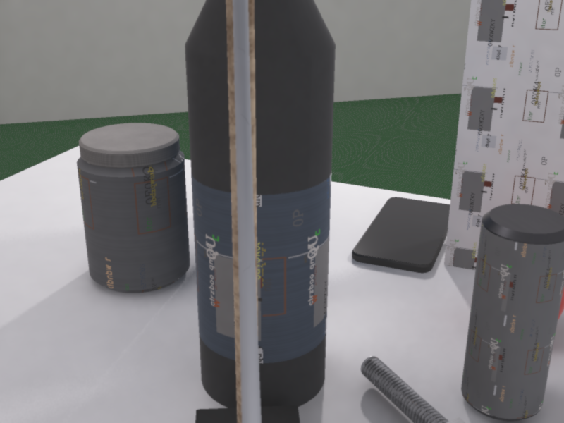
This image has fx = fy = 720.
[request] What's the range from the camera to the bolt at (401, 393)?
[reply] 46.3 cm.
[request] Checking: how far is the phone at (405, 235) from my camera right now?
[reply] 70.8 cm.
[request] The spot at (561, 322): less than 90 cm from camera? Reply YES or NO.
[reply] YES.
